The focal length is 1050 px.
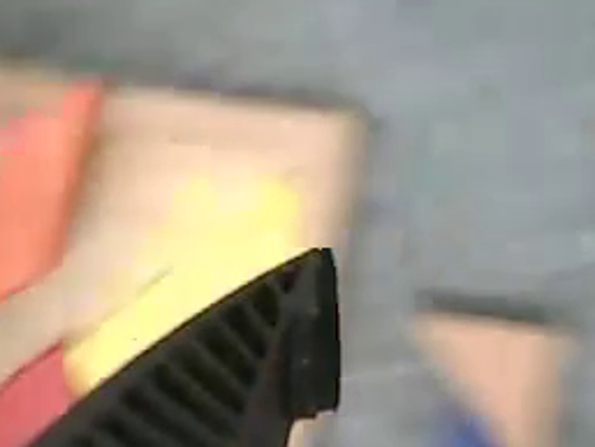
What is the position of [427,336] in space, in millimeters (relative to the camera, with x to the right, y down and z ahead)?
(31, 27, 257)

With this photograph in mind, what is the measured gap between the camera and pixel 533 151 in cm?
24.5

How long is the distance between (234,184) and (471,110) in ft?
0.194

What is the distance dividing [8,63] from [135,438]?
0.185 meters

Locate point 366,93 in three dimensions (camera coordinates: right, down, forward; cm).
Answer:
(1.6, -3.1, 25.0)

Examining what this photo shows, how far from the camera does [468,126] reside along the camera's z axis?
0.809ft

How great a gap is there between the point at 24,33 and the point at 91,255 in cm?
5.7

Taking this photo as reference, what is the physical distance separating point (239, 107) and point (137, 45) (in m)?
0.030

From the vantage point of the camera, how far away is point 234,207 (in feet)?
0.836

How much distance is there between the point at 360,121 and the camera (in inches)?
9.90

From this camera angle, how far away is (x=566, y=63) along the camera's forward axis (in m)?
0.239

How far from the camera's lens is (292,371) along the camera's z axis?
0.381 ft

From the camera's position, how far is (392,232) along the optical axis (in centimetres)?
25.5

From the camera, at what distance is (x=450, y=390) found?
0.260 meters

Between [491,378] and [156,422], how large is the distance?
16.1 centimetres

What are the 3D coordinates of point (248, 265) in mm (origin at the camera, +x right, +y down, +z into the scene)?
(-12, 10, 256)

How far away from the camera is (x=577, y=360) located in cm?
25.2
